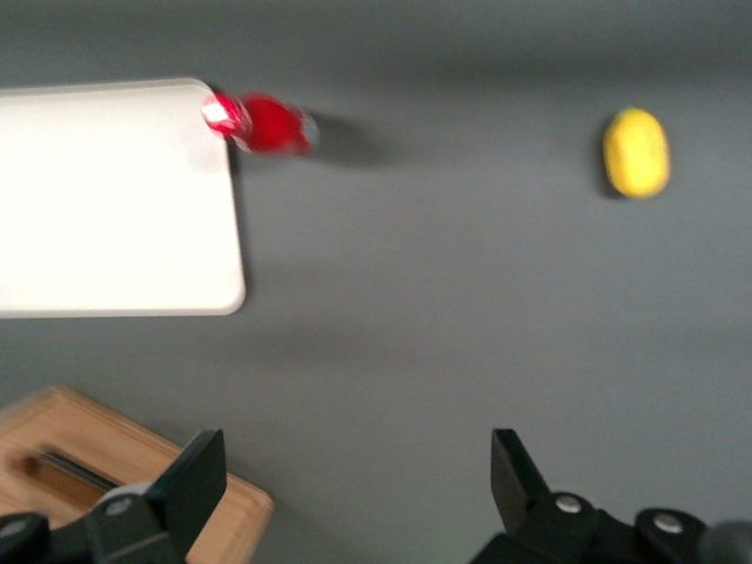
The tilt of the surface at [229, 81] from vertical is 90 degrees.
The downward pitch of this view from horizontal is 74 degrees.
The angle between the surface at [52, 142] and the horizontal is 0 degrees.
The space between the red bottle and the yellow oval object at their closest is 29.3 centimetres.
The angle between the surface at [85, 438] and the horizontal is 85 degrees.
